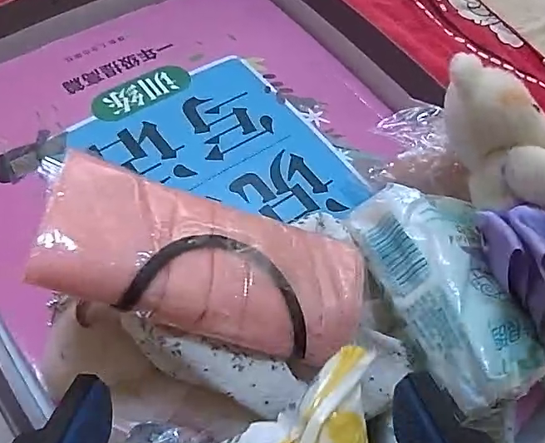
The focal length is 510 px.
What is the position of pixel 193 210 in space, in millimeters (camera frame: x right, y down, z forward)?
(-21, -3, 133)

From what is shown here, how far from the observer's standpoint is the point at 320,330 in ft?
0.435

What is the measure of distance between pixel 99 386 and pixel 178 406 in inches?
1.23

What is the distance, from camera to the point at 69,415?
0.296ft

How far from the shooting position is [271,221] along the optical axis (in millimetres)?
147

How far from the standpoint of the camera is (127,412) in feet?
0.433

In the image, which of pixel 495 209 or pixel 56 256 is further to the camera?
pixel 495 209

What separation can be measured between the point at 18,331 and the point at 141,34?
0.541 feet

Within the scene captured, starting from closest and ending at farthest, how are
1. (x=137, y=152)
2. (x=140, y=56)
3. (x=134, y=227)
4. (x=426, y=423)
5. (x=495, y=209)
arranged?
1. (x=426, y=423)
2. (x=134, y=227)
3. (x=495, y=209)
4. (x=137, y=152)
5. (x=140, y=56)

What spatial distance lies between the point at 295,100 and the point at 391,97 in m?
0.052

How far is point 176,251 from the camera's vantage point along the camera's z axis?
0.122 meters

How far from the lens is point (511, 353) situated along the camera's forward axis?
0.137 metres

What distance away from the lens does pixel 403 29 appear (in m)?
0.297

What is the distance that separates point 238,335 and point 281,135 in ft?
0.430

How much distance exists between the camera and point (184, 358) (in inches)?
4.83

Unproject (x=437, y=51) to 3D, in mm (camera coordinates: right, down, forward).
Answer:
(102, -106, 293)

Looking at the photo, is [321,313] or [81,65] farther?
[81,65]

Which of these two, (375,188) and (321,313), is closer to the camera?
(321,313)

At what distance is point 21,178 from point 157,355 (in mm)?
119

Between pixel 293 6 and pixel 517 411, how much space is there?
0.793 feet

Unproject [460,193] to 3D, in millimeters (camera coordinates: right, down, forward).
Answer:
(69, -11, 180)

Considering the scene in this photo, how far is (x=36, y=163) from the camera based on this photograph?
20.4 cm

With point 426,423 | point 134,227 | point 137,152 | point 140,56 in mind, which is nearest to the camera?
point 426,423
